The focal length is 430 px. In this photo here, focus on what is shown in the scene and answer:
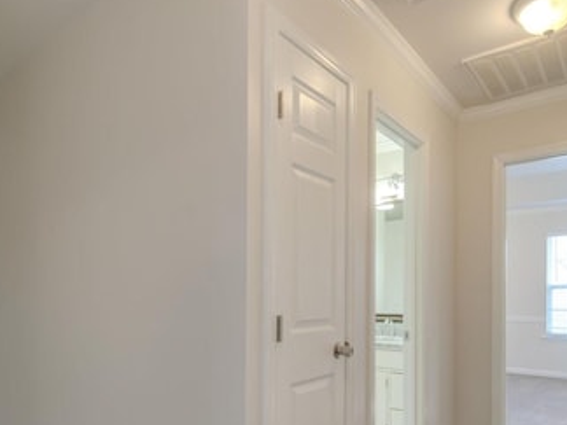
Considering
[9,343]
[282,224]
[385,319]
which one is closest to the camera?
[282,224]

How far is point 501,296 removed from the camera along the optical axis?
2.91 meters

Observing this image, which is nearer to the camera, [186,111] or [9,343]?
[186,111]

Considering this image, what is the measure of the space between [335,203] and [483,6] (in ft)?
4.05

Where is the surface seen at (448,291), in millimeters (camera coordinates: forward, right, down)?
(2983, 1180, 584)

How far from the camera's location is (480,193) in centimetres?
316

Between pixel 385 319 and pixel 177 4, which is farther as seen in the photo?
pixel 385 319

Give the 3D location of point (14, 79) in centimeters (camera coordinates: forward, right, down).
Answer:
(290, -163, -75)

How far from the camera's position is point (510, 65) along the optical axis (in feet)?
8.97

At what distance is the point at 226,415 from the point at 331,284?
698mm

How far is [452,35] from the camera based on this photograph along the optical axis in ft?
8.22

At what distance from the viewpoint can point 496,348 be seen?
2831mm

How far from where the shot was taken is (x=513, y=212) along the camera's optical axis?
700cm

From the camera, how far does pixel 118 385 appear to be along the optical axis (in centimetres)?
183

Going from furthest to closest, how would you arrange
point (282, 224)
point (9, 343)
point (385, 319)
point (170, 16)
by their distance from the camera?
point (385, 319) > point (9, 343) > point (170, 16) > point (282, 224)

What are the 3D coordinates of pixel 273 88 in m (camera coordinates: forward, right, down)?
(1.63, -0.03, -0.41)

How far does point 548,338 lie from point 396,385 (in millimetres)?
4764

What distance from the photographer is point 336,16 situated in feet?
6.89

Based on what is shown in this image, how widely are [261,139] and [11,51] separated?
6.47 ft

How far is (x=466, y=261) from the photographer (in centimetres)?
309

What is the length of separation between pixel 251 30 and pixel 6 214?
2.13 metres

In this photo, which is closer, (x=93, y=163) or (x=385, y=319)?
(x=93, y=163)

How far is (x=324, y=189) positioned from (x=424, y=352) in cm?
138
